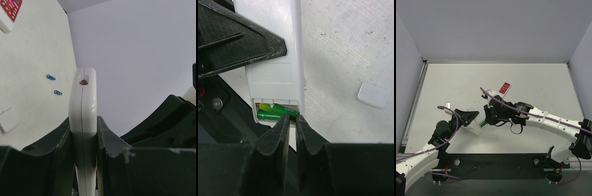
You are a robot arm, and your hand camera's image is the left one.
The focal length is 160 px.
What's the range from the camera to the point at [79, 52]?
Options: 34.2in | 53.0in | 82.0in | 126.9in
34.2in
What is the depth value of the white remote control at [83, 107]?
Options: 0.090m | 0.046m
0.090m
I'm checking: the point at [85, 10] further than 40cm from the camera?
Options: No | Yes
Yes
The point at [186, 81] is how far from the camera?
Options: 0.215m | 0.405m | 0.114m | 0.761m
0.761m
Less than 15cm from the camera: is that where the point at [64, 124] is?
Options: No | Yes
Yes
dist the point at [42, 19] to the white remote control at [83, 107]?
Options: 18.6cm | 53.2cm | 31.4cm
53.2cm
